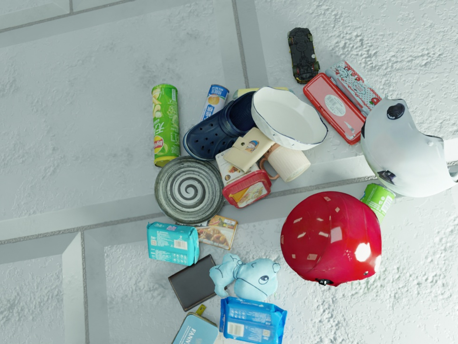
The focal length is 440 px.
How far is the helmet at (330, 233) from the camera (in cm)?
95.7
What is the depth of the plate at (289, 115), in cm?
106.9
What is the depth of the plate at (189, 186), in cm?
110.3
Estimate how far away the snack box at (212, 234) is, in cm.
110.6
